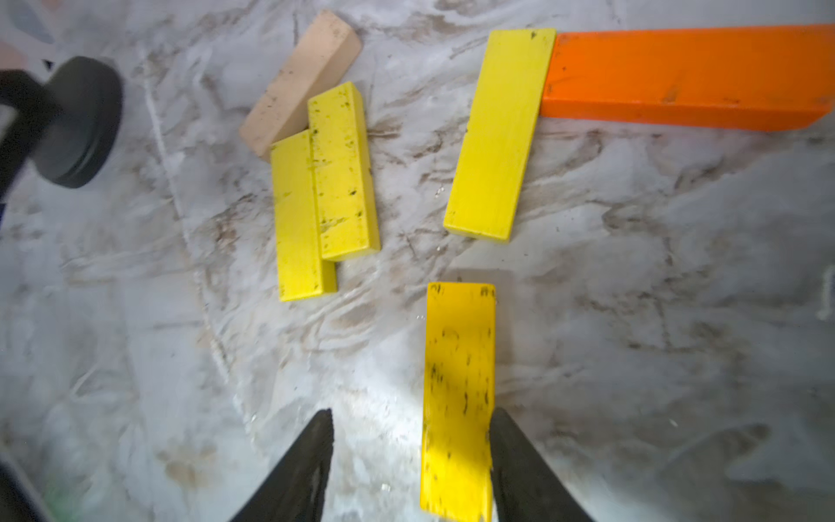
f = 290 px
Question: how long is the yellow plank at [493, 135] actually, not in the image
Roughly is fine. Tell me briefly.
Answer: The overall length of the yellow plank at [493, 135] works out to 90 millimetres.

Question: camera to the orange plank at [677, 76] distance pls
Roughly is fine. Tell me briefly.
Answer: The orange plank at [677, 76] has a depth from the camera of 111 millimetres.

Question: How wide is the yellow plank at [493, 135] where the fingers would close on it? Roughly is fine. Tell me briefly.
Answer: To grasp the yellow plank at [493, 135], the gripper must open about 29 millimetres.

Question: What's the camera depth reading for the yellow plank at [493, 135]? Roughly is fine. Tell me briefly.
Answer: From the lens, the yellow plank at [493, 135] is about 131 millimetres away.

